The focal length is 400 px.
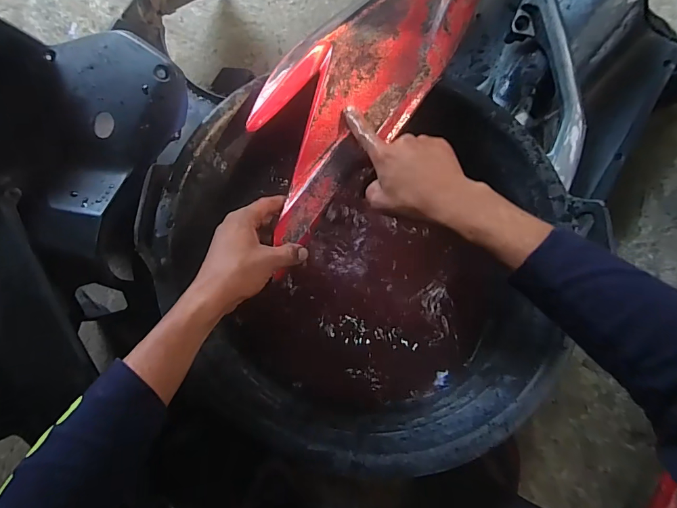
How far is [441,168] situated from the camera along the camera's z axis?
382 millimetres

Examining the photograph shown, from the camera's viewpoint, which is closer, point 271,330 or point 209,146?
point 209,146

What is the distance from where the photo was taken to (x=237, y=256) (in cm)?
35.5

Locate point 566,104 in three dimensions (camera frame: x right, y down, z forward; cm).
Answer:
(35.2, -23.3, 64.9)

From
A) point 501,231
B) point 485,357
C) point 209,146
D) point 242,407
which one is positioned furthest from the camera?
point 485,357

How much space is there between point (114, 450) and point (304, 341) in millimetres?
253

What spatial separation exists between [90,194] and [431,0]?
0.477 metres

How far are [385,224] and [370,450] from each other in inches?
11.09

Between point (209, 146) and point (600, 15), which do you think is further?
point (600, 15)

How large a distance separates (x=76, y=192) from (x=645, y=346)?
1.692 ft

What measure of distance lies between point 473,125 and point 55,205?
0.501 metres

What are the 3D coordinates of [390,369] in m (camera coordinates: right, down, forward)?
(0.065, 0.148, 0.514)

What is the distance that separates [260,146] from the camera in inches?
21.13

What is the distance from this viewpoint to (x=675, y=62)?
2.310 feet

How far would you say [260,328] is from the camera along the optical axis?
0.500 meters

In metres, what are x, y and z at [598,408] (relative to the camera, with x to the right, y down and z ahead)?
(0.396, 0.238, 0.643)

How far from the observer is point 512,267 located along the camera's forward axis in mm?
343

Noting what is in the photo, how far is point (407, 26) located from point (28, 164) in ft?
1.584

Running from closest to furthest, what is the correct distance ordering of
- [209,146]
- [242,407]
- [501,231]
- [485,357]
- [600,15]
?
1. [501,231]
2. [242,407]
3. [209,146]
4. [485,357]
5. [600,15]

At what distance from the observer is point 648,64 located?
70.3 centimetres

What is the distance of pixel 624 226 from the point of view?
76.4 centimetres

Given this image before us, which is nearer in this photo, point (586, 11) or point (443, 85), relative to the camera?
point (443, 85)

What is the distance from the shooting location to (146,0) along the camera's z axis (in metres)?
0.618
